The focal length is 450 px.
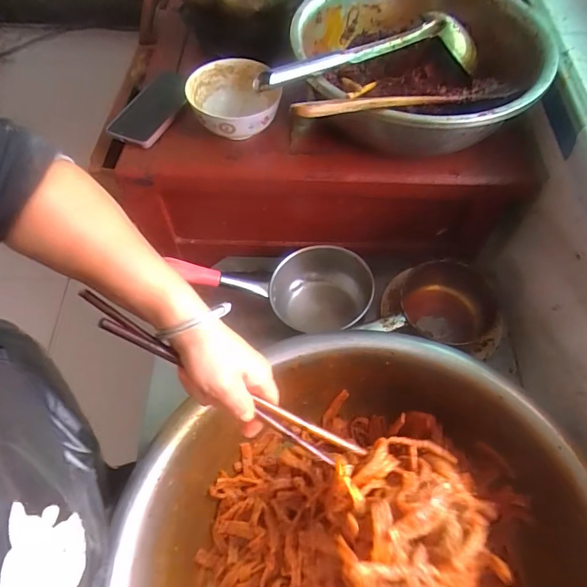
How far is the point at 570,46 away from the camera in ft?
1.973

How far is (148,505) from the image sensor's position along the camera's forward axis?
1.633ft

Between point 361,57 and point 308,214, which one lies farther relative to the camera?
point 308,214

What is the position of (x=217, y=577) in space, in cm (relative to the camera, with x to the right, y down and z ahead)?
(-9.9, 36.9, 58.1)

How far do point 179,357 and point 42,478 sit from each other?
0.134m

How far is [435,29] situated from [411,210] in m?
0.243

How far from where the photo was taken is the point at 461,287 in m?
0.740

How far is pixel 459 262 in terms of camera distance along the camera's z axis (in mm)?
718

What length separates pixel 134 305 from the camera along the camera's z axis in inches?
15.18

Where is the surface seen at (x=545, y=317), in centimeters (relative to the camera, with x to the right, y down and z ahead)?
(37.0, 3.5, 64.8)

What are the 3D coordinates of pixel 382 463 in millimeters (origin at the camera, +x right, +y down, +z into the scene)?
(90, 172, 449)

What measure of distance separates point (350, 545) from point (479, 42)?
712mm

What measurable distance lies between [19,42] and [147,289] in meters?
2.215

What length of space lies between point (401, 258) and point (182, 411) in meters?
0.470

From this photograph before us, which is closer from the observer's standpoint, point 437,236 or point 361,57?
point 361,57

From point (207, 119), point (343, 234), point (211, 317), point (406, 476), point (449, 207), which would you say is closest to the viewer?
point (211, 317)

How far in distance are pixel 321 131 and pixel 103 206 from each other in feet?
1.128

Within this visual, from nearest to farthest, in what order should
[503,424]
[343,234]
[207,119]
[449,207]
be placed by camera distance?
[503,424] → [207,119] → [449,207] → [343,234]

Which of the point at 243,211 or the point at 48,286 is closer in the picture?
the point at 243,211

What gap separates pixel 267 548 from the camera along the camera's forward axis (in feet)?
1.899

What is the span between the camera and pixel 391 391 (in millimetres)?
625

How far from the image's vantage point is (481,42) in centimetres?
67.6

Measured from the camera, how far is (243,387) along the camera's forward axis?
401 millimetres
